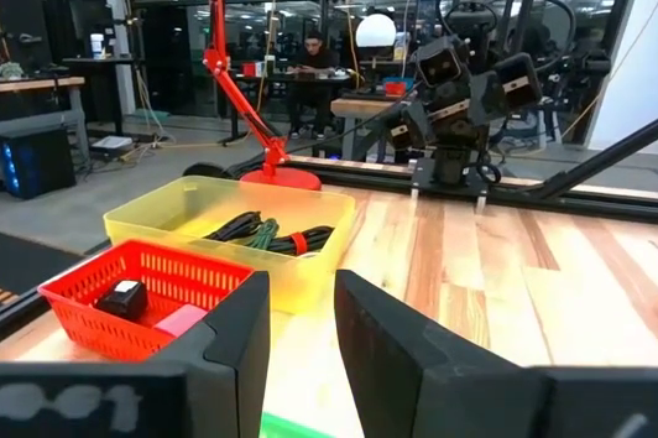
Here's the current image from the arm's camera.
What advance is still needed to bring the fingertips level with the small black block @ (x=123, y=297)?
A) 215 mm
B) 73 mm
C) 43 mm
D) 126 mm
A)
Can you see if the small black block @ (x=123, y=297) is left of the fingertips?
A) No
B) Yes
B)
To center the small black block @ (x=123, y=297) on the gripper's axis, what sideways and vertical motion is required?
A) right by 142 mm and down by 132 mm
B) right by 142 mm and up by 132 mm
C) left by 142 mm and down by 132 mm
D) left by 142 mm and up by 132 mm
C)
